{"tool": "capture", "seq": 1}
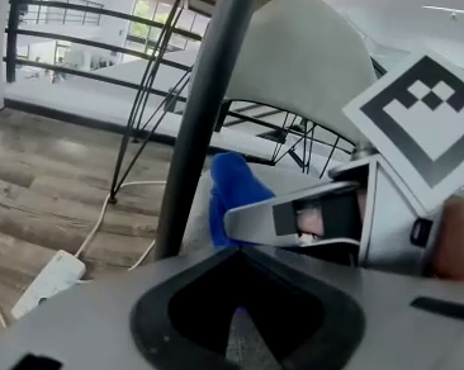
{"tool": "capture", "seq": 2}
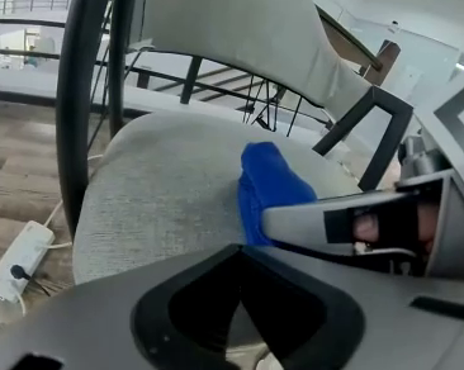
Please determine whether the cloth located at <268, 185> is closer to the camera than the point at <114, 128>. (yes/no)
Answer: yes
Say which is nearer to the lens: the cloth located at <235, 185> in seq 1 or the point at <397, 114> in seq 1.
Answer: the point at <397, 114> in seq 1
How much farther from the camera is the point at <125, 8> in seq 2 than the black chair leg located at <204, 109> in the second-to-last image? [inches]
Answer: 1.9 inches
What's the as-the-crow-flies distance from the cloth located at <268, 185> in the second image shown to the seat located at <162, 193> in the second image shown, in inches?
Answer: 3.5 inches
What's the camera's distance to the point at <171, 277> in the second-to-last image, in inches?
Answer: 2.9 inches
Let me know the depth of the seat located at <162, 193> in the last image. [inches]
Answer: 6.4 inches
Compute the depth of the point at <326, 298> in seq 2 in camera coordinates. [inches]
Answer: 2.4 inches
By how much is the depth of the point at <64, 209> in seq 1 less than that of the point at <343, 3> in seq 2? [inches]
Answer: 77.3 inches
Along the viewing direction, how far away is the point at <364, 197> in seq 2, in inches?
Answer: 3.4 inches
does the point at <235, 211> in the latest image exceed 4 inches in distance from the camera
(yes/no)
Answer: yes
